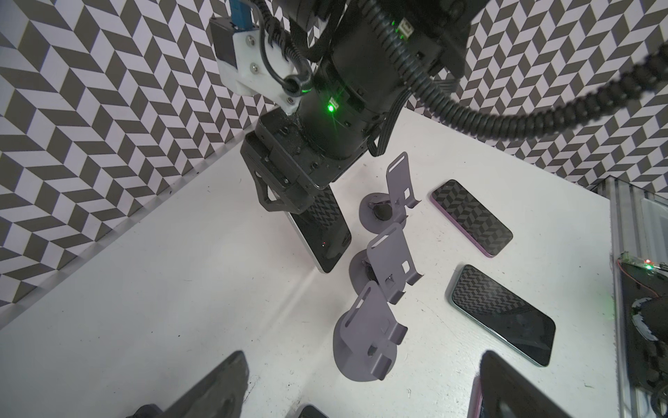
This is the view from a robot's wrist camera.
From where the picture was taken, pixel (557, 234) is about 0.423 metres away.
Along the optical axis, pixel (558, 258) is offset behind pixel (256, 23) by 0.217 metres.
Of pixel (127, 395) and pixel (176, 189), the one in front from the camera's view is pixel (127, 395).
